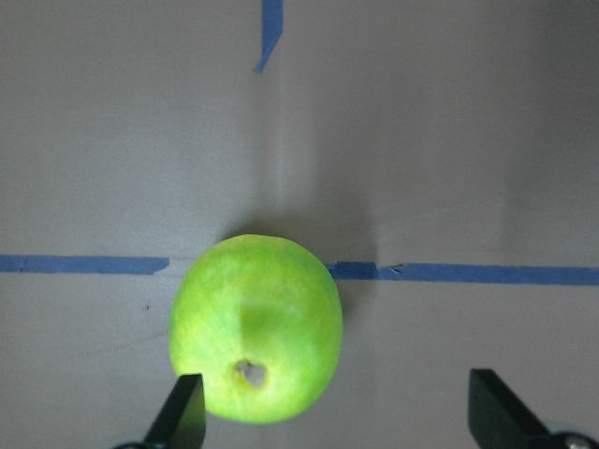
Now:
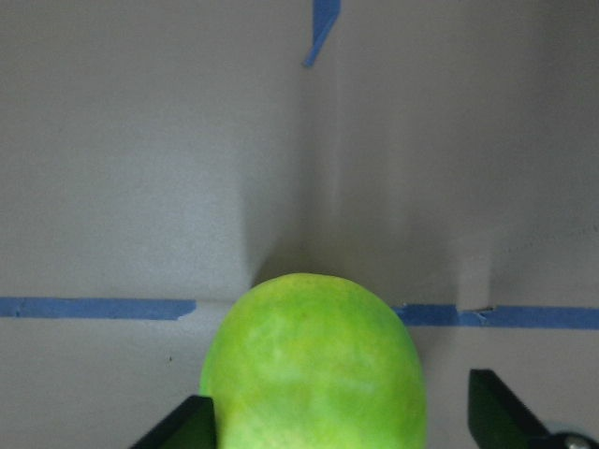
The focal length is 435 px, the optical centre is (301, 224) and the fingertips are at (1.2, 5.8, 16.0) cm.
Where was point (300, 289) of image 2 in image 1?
[248, 242]
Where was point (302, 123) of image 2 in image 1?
[254, 116]
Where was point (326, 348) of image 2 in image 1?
[262, 281]
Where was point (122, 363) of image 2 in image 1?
[107, 311]
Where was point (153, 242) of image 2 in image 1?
[134, 210]
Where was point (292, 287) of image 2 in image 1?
[242, 241]
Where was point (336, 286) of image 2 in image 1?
[276, 242]
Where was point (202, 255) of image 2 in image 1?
[174, 221]
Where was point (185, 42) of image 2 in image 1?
[163, 51]
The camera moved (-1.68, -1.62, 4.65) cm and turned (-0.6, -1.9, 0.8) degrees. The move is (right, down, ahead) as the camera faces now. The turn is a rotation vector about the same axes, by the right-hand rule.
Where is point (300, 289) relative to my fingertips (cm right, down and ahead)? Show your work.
In image 1: (248, 242)
Lens distortion: small
Corrected for the turn = (248, 242) rotated by (0.6, 1.9, -0.8) degrees = (263, 238)
Parallax in y = 238 - 289 = -51 px
Pixels from centre = 238 - 224 = 14 px
Depth = (focal length * move down - pixels from centre * move ahead) / parallax = (435 * (-1.62) - 14 * 4.65) / (-51) = (-704.7 - 65.1) / (-51) = -769.8 / (-51) = 15.1 cm
Right of the camera = (x - centre x) * depth / focal length = (300 - 301) * 15.1 / 435 = 0.0 cm
Down from the camera = (y - centre y) * depth / focal length = (289 - 224) * 15.1 / 435 = 2.3 cm
Offset = (right, down, depth) - fingertips = (0.0, 2.3, 15.1) - (1.2, 5.8, 16.0) = (-1.2, -3.5, -0.9) cm
Between the fingers? no
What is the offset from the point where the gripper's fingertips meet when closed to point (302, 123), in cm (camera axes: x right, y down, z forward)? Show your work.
In image 1: (254, 116)
Lens distortion: small
Corrected for the turn = (254, 116) rotated by (0.6, 1.9, -0.8) degrees = (267, 112)
Parallax in x = 267 - 302 = -35 px
Pixels from centre = 267 - 301 = -34 px
Depth = (focal length * move right - pixels from centre * move ahead) / parallax = (435 * (-1.68) - (-34) * 4.65) / (-35) = (-730.8 - (-158.1)) / (-35) = -572.7 / (-35) = 16.4 cm
Right of the camera = (x - centre x) * depth / focal length = (302 - 301) * 16.4 / 435 = 0.0 cm
Down from the camera = (y - centre y) * depth / focal length = (123 - 224) * 16.4 / 435 = -3.8 cm
Offset = (right, down, depth) - fingertips = (0.0, -3.8, 16.4) - (1.2, 5.8, 16.0) = (-1.2, -9.6, 0.4) cm
Between the fingers? no
